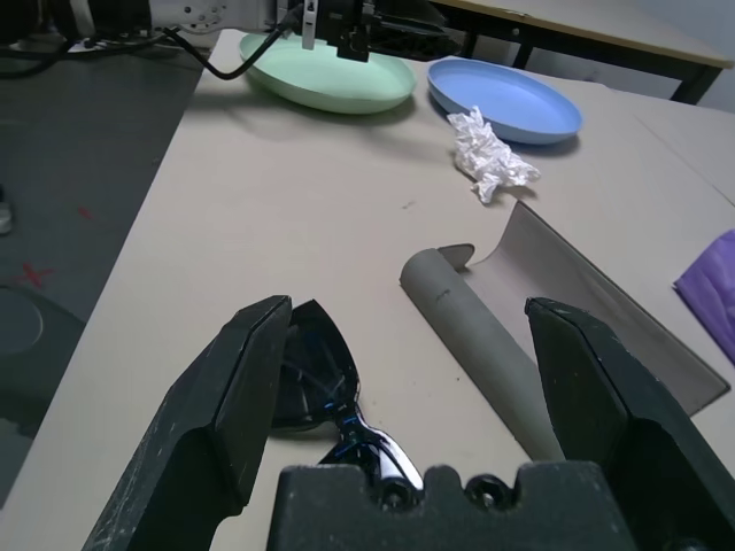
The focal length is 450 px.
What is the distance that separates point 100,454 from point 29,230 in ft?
3.799

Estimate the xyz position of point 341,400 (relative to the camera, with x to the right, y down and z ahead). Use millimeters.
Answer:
(-9, 56, 202)

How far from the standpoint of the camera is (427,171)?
0.399 m

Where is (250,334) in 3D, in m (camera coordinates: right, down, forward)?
(-0.024, 0.013, 0.096)

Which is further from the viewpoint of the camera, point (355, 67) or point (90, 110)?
point (90, 110)

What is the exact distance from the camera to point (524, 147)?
48.8cm

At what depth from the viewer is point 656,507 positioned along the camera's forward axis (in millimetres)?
72

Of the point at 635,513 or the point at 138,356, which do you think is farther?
the point at 138,356

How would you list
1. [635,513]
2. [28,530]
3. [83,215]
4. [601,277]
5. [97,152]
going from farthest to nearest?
[97,152] → [83,215] → [601,277] → [28,530] → [635,513]

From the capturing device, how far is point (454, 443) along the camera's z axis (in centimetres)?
21.5

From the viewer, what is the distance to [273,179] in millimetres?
335

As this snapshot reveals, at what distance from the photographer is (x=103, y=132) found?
142.9 cm

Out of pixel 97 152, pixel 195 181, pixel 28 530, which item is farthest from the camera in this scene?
pixel 97 152

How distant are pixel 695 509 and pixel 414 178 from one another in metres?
0.340

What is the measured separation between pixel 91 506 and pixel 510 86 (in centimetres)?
61.5

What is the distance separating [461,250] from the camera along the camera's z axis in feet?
0.955

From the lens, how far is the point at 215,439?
0.075 meters

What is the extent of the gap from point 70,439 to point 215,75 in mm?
339

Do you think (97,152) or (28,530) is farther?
(97,152)

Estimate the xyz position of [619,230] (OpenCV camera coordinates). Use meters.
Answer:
(0.231, -0.039, 0.403)

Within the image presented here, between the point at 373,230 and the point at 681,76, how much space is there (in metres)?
1.316

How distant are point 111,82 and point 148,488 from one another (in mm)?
1996

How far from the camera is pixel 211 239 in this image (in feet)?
0.900
